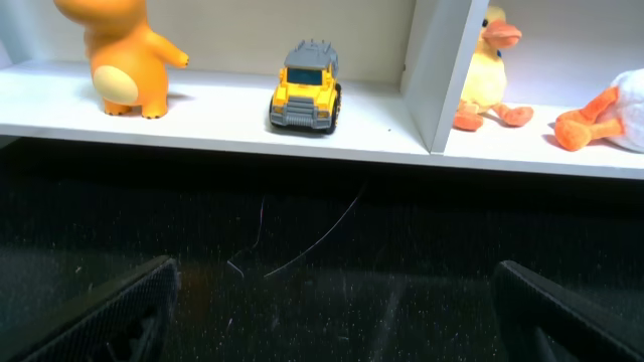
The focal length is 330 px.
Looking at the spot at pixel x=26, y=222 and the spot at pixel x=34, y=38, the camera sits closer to the spot at pixel x=26, y=222.
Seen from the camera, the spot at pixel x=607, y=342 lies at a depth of 5.9 cm.
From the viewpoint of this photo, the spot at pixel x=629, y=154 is 31.2 cm away.
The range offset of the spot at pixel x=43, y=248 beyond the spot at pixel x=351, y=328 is 4.7 cm.
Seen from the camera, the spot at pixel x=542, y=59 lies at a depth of 38.1 cm.
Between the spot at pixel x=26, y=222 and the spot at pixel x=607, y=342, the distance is 42.8 cm.
